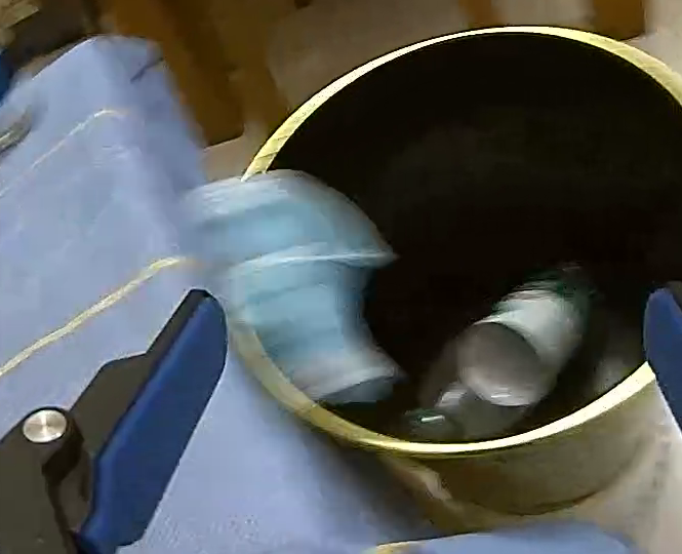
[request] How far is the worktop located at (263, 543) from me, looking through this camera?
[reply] 208 mm or so.
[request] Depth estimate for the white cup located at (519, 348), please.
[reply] About 400 mm.
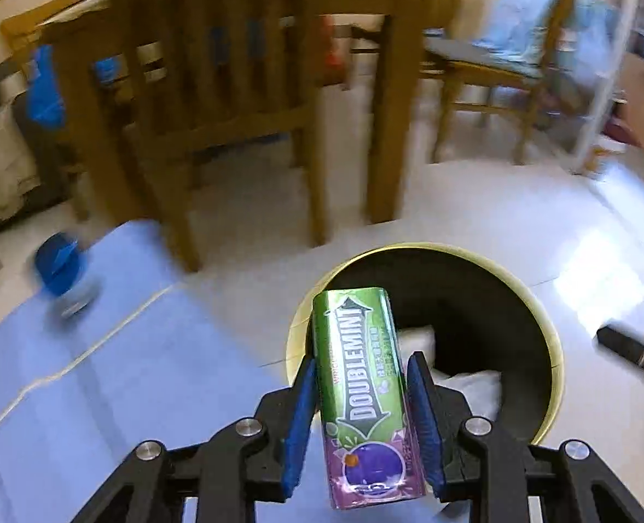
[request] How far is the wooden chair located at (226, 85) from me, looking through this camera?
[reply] 599 mm or so.
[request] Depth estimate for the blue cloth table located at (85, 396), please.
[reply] About 210 mm.
